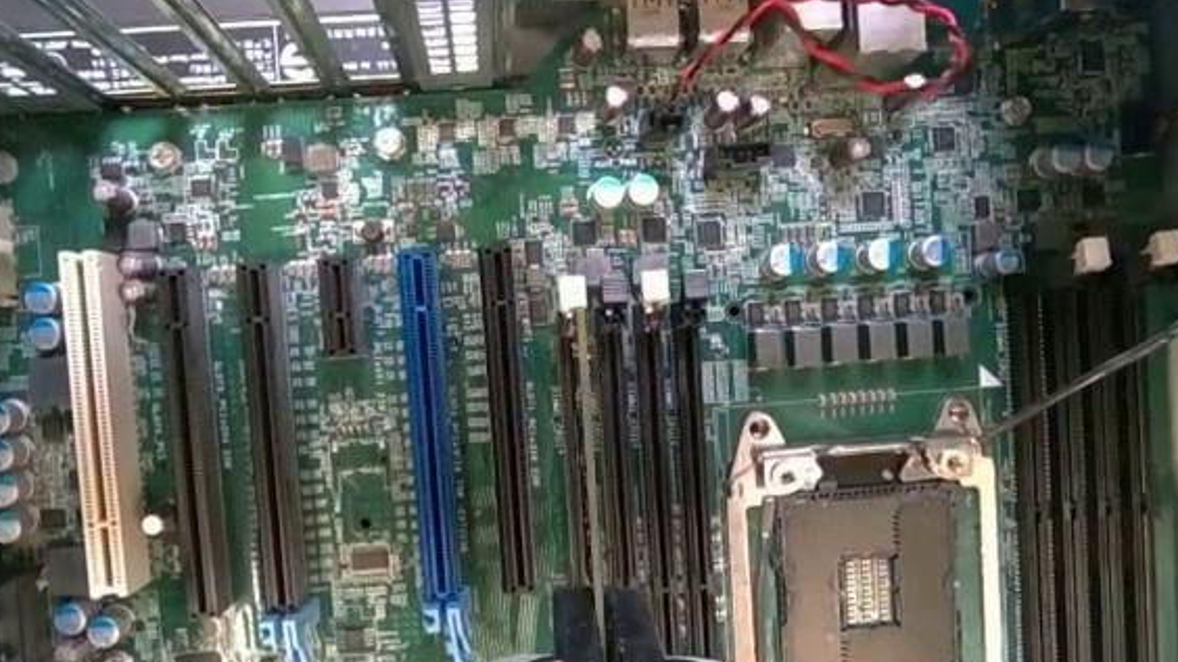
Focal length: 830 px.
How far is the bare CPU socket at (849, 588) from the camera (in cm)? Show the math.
Physical span ≈ 4.8 cm
Edges: (783, 590), (950, 586)
Span in the image = sqrt((950 - 783)^2 + (590 - 586)^2) = 167 px
Depth = focal length * physical span / span in the image = 830 * 4.8 / 167 = 23.9 cm
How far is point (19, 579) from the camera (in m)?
0.20
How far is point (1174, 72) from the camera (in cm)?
22.4
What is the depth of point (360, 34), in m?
0.22
